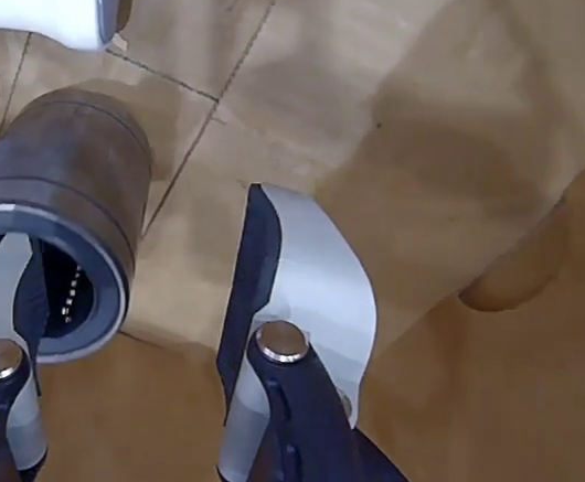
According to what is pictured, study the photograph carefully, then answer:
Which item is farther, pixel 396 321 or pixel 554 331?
pixel 396 321

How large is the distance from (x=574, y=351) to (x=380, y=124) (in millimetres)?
85

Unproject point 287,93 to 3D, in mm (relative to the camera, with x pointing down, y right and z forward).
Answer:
(-43, -3, 160)

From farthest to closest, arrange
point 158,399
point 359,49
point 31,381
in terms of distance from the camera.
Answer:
1. point 158,399
2. point 359,49
3. point 31,381

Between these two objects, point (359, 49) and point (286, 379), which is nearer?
point (286, 379)

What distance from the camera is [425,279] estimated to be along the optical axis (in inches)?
8.18

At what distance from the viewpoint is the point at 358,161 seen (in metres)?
0.176

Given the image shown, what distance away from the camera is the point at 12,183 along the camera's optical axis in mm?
109

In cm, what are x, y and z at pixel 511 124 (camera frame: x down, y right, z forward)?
(-3.4, 6.3, 17.4)

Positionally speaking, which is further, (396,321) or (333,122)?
(396,321)

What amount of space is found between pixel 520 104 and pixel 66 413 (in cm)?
17.7

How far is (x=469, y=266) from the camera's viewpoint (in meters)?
0.206

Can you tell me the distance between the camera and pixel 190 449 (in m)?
0.196

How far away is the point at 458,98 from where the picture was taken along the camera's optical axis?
0.550 ft

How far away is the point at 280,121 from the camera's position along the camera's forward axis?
0.165m

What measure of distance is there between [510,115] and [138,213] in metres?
0.115

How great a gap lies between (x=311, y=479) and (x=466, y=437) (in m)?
0.132

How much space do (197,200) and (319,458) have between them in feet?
0.382

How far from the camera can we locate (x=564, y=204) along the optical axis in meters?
0.190

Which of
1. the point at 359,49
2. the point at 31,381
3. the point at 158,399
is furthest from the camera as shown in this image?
the point at 158,399

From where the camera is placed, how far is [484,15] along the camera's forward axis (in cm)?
15.4

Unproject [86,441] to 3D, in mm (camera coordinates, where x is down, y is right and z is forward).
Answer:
(71, -72, 173)

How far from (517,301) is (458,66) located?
0.264 feet
